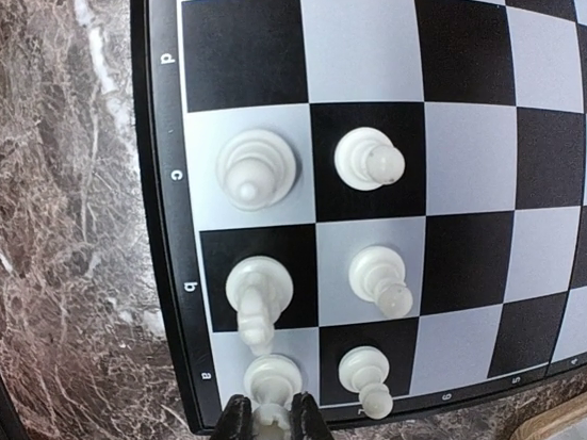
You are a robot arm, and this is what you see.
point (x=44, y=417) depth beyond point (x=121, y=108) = 1 inch
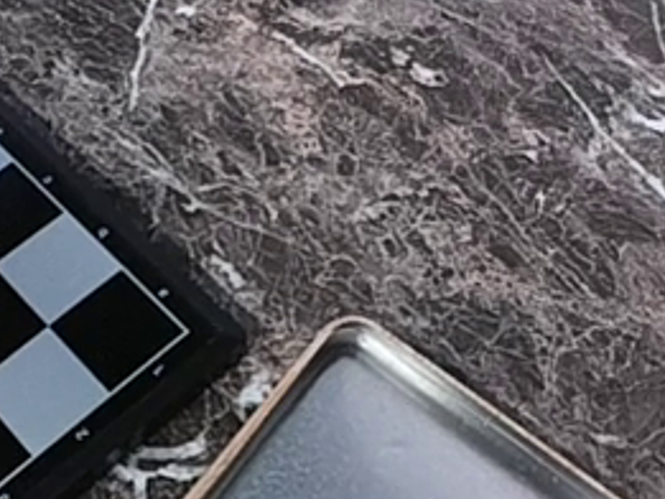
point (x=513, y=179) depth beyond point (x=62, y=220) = 2 inches
